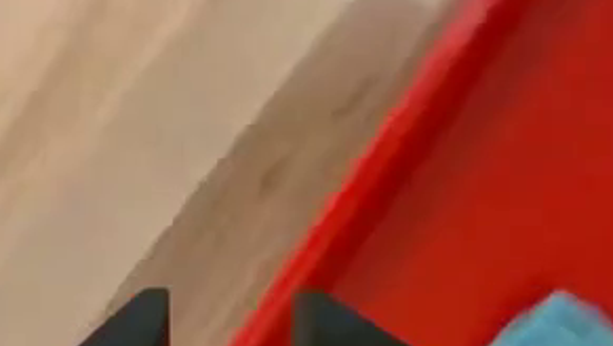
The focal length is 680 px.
From the lens, the spot at 325,91 is about twenty-six centimetres away.
The spot at 298,235 and the spot at 555,163 sit about ten centimetres from each other.
The depth of the spot at 298,235 is twenty-six centimetres.
The depth of the spot at 555,163 is twenty-seven centimetres.
From the viewpoint of this photo, the spot at 418,334 is twenty-seven centimetres away.
The distance between the lens and the spot at 83,93 is twenty-five centimetres.
In the real scene, the spot at 287,180 and the spot at 418,334 are separated by eight centimetres, point to point.
The spot at 287,180 has a depth from the camera of twenty-six centimetres.
